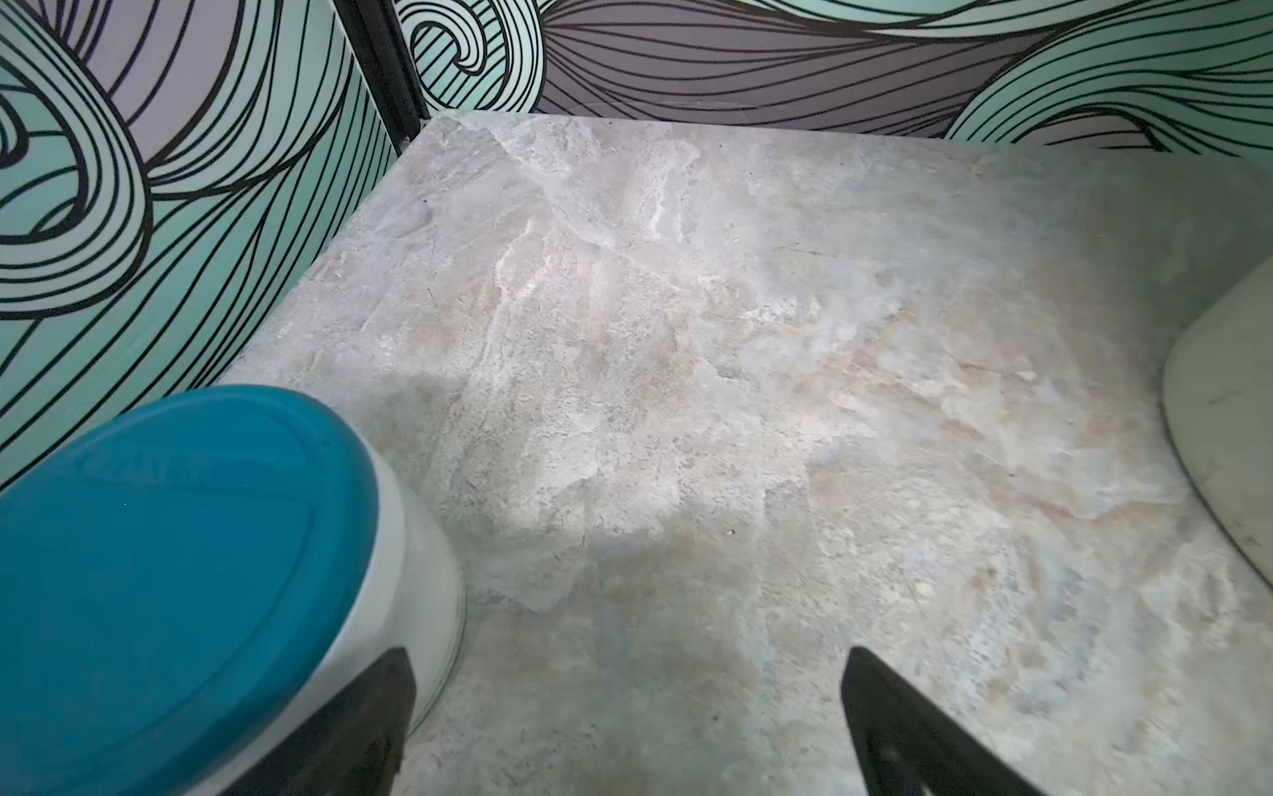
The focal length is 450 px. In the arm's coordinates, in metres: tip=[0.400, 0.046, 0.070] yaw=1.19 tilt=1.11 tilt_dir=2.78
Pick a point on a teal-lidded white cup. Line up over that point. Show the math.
Teal-lidded white cup: pixel (186, 551)
Where the gripper would land: (632, 702)
Offset right in the image ≈ -0.089 m
Offset up in the image ≈ 0.018 m
Image right, in the arm's axes = (cos(yaw), sin(yaw)) = (cos(1.19), sin(1.19)) = (0.372, 0.928)
Image up, in the arm's axes = (-sin(yaw), cos(yaw)) = (-0.928, 0.372)
Move = offset right × image right + offset up × image up = -0.089 × (0.372, 0.928) + 0.018 × (-0.928, 0.372) = (-0.050, -0.076) m
New position = tip + move = (0.400, 0.046) + (-0.050, -0.076) = (0.350, -0.030) m
Distance to move = √((-0.050)² + (-0.076)²) = 0.091 m
Lined up before moving (within 0.02 m)? 0.091 ≥ 0.02, so no
